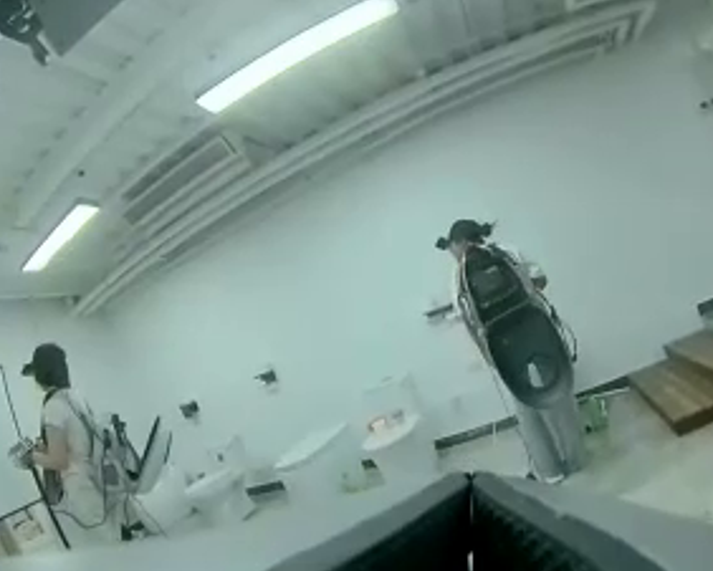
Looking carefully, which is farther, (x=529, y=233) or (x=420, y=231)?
(x=420, y=231)

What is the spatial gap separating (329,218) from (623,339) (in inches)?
100.21

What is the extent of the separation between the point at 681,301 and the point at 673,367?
54.9 cm

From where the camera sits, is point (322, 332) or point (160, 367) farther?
point (160, 367)

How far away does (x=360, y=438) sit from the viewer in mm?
3178

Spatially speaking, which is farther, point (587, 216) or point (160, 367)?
point (160, 367)

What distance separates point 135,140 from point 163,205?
691 millimetres

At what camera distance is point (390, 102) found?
267.6 centimetres

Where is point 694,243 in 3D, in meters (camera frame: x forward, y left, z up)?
(2.022, -2.363, 0.327)

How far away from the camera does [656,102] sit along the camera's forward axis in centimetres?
213.9

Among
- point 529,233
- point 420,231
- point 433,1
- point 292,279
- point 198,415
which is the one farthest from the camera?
point 198,415

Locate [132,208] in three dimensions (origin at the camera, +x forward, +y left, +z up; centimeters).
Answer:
(322.0, 192.6, 64.3)

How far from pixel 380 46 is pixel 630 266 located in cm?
238.1

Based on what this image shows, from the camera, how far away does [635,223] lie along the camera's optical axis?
7.289 ft

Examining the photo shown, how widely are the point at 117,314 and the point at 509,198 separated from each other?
459.2cm

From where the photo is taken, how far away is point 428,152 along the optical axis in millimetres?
2938

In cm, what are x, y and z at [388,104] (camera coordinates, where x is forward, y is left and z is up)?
(268.5, -18.4, 132.4)

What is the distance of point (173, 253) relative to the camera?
403.0 centimetres

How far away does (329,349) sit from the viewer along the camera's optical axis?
3.31 m

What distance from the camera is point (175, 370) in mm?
4138

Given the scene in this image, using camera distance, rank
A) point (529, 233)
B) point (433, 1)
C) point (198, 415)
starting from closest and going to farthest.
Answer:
point (433, 1), point (529, 233), point (198, 415)

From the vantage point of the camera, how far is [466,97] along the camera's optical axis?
106.76 inches

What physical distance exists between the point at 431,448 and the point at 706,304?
2288mm
